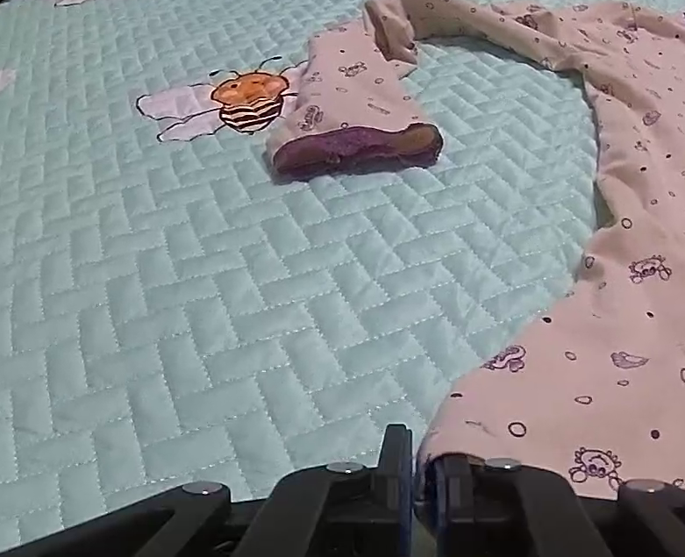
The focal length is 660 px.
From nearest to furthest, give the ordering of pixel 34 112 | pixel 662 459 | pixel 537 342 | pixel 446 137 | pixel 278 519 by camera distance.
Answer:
1. pixel 278 519
2. pixel 662 459
3. pixel 537 342
4. pixel 446 137
5. pixel 34 112

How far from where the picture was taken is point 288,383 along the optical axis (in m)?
0.222

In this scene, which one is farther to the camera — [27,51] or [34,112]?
[27,51]

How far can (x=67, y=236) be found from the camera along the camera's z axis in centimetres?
29.3

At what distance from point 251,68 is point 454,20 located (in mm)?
152

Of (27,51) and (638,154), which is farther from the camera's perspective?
(27,51)

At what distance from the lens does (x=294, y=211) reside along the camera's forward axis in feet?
0.983

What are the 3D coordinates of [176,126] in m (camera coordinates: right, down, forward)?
(-0.101, -0.090, 0.376)

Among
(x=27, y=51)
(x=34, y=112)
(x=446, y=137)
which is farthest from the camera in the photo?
(x=27, y=51)

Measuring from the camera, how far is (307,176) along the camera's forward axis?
0.321m

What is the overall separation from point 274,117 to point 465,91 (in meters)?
0.119

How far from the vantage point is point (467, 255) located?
0.269 meters

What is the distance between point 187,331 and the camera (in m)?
0.243

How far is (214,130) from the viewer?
368 millimetres

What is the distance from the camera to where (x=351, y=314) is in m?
0.247

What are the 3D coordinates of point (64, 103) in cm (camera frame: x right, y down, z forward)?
(-19.6, -12.0, 41.4)

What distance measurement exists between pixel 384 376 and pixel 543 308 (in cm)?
7.0

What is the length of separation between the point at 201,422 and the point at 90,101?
29.1 centimetres

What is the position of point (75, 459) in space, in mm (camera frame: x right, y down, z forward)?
(-90, 59, 199)

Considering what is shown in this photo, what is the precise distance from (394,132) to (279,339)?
14.3cm

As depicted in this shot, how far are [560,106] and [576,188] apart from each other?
0.094 metres

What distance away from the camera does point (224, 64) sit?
1.463ft

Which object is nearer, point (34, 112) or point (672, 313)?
point (672, 313)
